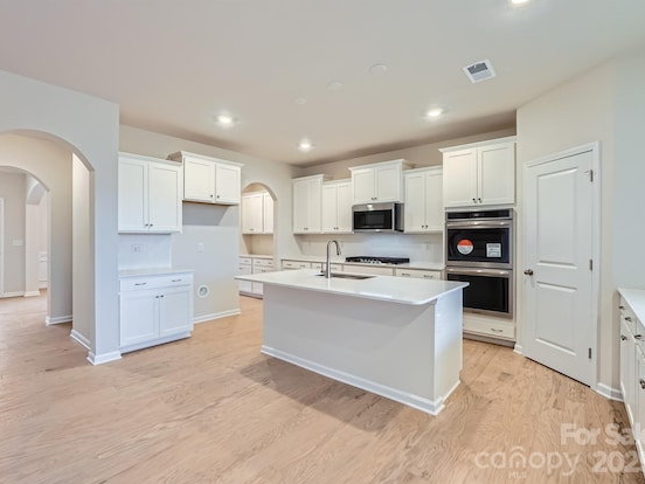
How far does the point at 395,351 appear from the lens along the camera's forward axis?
8.75 feet

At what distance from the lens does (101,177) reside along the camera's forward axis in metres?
3.32

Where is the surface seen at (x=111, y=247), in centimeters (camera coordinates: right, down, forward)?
(-222, 5, 339)

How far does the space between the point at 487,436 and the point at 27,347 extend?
471cm

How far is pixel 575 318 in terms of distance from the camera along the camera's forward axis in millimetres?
3093

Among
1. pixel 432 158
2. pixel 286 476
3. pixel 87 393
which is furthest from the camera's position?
pixel 432 158

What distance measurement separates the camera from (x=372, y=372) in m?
2.80

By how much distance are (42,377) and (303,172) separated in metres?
5.15

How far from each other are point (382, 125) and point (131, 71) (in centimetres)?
284

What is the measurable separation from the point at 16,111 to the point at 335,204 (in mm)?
4316

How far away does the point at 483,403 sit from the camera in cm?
264

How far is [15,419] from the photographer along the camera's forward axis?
2.26 m

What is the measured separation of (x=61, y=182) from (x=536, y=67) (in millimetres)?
5948

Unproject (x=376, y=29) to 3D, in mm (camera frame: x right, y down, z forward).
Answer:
(360, -1433, 2274)

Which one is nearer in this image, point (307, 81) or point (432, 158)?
point (307, 81)

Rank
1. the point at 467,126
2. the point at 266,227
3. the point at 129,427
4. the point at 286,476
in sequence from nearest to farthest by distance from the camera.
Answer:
the point at 286,476 < the point at 129,427 < the point at 467,126 < the point at 266,227

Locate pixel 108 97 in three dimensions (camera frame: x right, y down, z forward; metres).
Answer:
(-2.18, -1.46, 3.28)

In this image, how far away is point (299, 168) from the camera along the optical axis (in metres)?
6.74

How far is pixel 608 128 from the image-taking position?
110 inches

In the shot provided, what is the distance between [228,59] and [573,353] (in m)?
3.90

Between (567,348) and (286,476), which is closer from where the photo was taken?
(286,476)

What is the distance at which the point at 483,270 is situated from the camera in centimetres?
407
